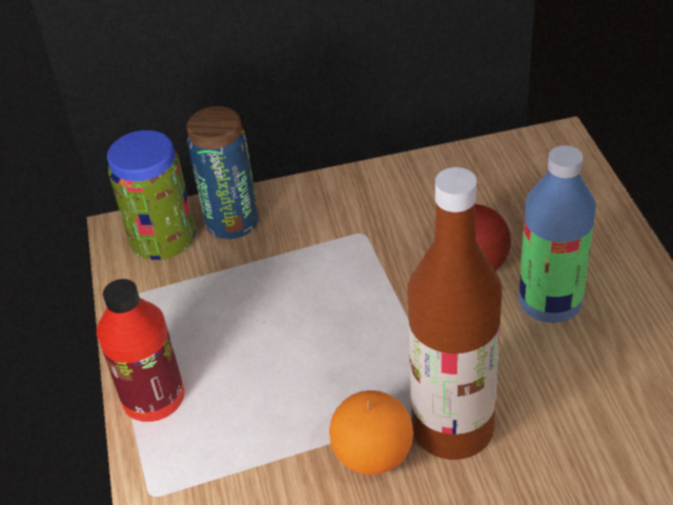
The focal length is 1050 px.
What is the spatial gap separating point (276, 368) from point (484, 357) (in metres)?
0.26

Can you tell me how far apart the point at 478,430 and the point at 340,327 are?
0.672 feet

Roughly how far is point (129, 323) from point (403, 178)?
427 mm

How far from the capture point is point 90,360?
2.07m

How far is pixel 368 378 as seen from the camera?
1.02 m

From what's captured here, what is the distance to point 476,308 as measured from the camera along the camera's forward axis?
32.14 inches

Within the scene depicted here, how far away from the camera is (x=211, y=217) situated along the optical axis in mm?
1151

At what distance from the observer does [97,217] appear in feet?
4.00

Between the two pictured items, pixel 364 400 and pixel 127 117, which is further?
pixel 127 117

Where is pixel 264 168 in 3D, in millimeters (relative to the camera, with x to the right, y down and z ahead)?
(-101, -117, 1469)

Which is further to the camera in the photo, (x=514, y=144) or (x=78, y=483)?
(x=78, y=483)

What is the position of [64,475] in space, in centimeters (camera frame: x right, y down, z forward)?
(-48.8, 39.9, 188.3)

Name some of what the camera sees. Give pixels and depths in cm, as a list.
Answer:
- jar (150, 195): 108.7 cm
- bottle (454, 328): 82.2 cm

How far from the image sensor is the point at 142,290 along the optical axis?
3.702 feet

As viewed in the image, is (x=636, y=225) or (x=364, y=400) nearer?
(x=364, y=400)

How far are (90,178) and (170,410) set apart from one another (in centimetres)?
50.8

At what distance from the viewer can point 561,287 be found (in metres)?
1.02

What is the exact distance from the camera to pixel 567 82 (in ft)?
8.53
